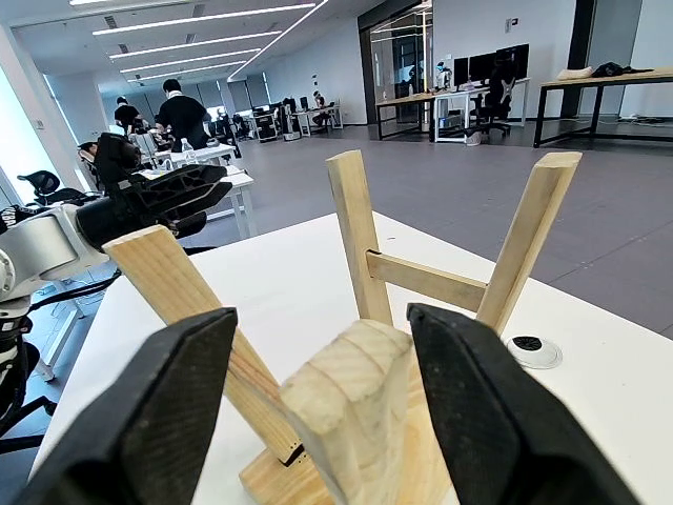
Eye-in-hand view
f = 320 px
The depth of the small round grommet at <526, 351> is 341 mm.
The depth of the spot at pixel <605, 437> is 255 mm.
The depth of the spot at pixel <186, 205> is 336 mm.
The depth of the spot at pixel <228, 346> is 96 mm.
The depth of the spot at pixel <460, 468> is 70 mm.
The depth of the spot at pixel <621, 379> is 293 mm.
